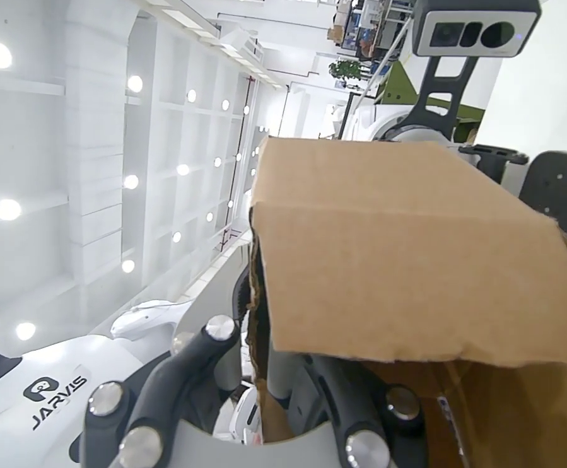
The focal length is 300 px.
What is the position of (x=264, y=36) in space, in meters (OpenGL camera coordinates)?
(-0.262, 2.718, -4.078)

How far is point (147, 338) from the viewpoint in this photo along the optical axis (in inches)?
20.55

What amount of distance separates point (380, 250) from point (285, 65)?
20.661 ft

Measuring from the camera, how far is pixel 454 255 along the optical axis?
0.066 meters

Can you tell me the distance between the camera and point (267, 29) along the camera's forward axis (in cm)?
402.8

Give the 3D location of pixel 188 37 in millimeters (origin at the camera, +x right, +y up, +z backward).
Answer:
(-1395, 2905, -4307)

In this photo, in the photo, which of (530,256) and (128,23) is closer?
(530,256)

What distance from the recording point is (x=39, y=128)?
3.256 metres

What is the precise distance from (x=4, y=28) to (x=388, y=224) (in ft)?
14.399

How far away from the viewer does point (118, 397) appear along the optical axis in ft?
0.210

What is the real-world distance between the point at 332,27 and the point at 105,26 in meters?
2.779

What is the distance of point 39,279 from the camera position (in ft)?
11.853

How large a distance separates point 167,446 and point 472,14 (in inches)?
9.50

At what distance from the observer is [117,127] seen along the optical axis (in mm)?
3956

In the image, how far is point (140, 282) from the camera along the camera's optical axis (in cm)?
490.7

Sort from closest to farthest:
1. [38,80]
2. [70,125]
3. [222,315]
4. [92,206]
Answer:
[222,315], [38,80], [70,125], [92,206]

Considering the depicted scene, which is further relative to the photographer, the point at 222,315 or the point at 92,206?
the point at 92,206

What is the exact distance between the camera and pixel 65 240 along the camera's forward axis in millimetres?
3846

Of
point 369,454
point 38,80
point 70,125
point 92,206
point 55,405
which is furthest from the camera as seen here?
point 92,206

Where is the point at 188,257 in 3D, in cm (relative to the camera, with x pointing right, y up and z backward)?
(-192.8, -45.3, -596.9)

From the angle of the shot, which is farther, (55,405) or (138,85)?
(138,85)

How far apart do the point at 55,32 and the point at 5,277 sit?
9.491 feet

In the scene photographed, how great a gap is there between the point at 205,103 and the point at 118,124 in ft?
5.846
